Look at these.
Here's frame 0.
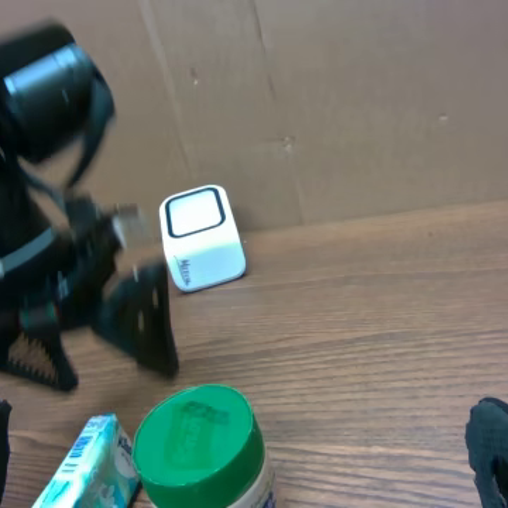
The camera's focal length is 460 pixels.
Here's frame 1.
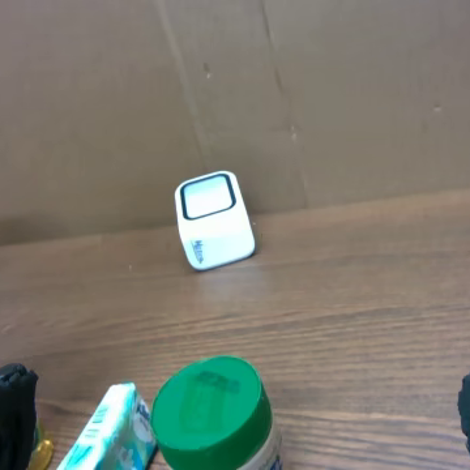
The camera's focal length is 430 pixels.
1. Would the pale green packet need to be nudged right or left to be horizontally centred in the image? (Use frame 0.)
Right
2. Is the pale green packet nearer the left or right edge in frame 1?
Left
